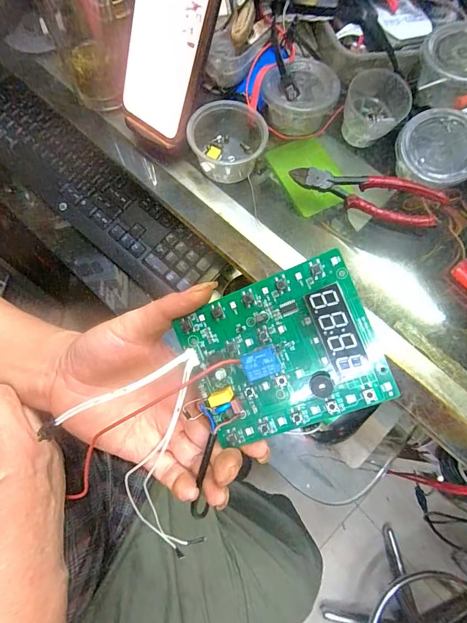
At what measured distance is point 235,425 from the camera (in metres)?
0.219

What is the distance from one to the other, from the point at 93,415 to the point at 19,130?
1.579 ft

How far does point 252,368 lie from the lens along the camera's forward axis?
20.0 cm

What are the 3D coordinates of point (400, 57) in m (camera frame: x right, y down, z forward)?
(0.169, -0.257, 0.359)

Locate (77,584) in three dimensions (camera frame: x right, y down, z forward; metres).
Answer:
(-0.141, 0.247, 0.311)

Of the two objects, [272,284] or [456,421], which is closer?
[272,284]

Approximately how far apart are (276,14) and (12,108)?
396mm

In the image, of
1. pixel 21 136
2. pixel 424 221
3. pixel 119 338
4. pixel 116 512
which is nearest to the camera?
pixel 119 338

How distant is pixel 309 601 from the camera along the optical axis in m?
0.471

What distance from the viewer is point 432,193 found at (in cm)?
35.8

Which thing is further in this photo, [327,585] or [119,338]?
[327,585]

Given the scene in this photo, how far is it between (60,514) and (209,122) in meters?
0.393

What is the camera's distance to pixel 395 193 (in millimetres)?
422

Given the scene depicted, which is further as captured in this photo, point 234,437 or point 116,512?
point 116,512

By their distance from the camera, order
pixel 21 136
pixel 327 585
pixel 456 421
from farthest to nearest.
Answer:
pixel 327 585, pixel 21 136, pixel 456 421

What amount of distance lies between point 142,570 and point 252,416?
0.333 meters

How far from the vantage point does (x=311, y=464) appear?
999 millimetres

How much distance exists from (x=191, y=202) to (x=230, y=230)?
0.056m

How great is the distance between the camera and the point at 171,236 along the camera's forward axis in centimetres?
46.3

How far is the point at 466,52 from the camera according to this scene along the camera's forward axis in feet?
1.095

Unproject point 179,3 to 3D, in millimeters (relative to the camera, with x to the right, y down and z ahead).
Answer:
(-45, -255, 295)

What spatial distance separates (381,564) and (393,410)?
2.885 ft

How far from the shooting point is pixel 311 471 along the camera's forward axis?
100.3cm
